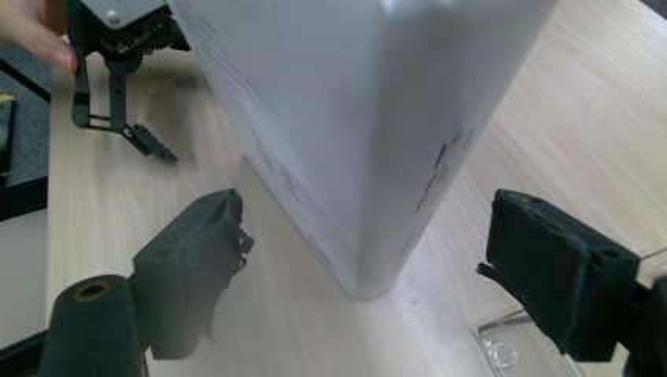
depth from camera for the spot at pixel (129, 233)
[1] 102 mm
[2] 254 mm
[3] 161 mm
2
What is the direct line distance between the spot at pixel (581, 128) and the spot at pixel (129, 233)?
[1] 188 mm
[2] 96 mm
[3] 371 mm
3
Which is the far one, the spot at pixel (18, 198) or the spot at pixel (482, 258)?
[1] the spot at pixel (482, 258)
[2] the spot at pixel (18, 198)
2
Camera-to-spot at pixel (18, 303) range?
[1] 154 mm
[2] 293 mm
2
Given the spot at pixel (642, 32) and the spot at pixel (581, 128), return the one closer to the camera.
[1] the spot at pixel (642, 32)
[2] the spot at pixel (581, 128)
2
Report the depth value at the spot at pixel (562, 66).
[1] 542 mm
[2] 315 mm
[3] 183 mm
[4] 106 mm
2
